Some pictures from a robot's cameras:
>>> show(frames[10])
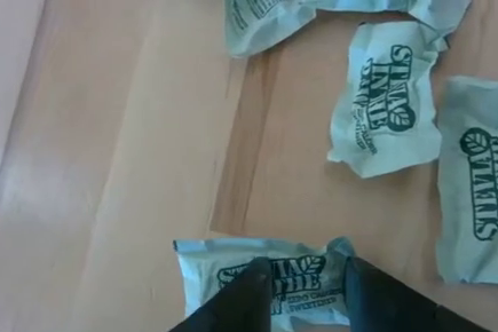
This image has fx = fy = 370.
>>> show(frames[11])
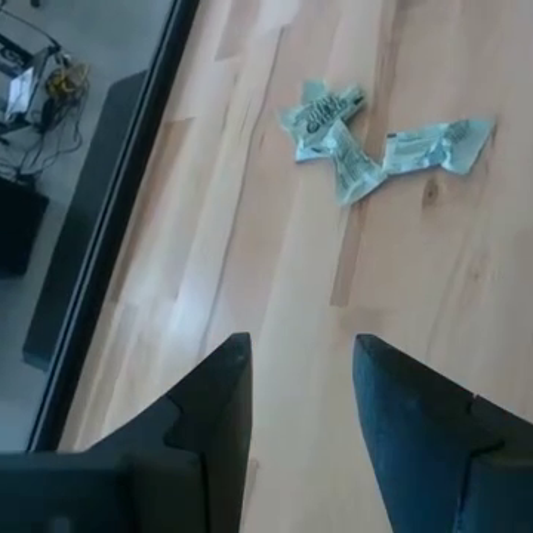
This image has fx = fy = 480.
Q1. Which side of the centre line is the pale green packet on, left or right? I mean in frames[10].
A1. Right

